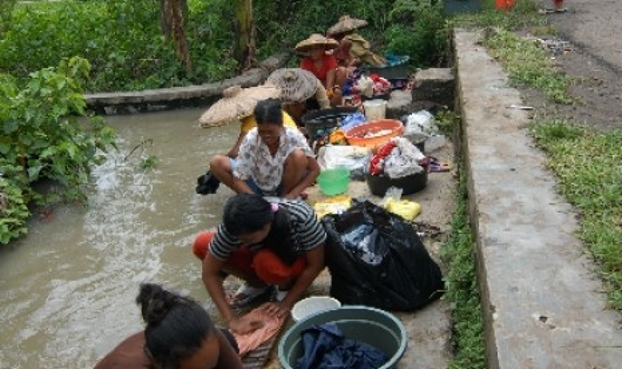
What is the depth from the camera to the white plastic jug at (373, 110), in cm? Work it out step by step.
Opposite edges: (362, 105), (386, 105)
Actual size across the view: about 24.1 cm
Size in the image = 386 - 362 = 24 px
Focal length: about 680 px
Depth = focal length * actual size / size in the image = 680 * 24.1 / 24 = 682.8 cm
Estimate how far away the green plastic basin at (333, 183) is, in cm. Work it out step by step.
Opposite edges: (316, 181), (349, 181)
Actual size across the view: about 25.9 cm
Size in the image = 349 - 316 = 33 px
Depth = focal length * actual size / size in the image = 680 * 25.9 / 33 = 533.7 cm
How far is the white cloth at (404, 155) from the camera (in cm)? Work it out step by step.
Opposite edges: (385, 158), (426, 158)
Actual size across the view: about 29.9 cm
Size in the image = 426 - 385 = 41 px
Depth = focal length * actual size / size in the image = 680 * 29.9 / 41 = 495.9 cm
